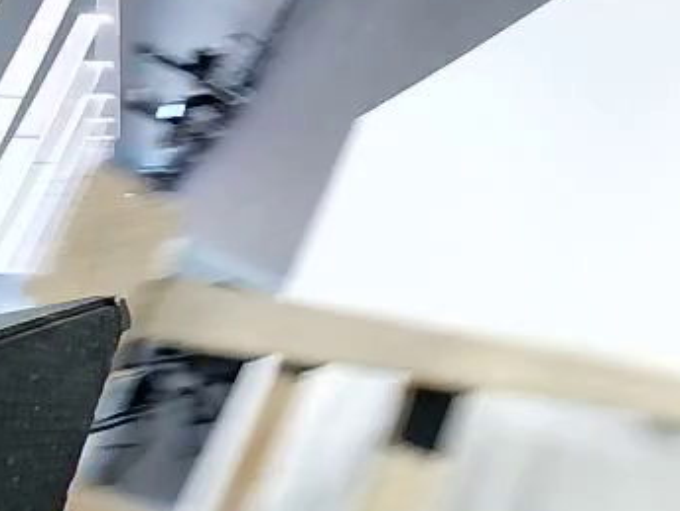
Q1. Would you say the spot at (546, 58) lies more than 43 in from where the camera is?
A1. No

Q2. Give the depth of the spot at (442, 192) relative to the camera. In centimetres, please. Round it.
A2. 51 cm

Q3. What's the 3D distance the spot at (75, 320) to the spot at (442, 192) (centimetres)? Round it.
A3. 44 cm

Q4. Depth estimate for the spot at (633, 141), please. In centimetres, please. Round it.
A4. 32 cm

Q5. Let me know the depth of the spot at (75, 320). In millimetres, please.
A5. 92 mm

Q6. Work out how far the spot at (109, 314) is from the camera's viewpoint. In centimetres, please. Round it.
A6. 10 cm

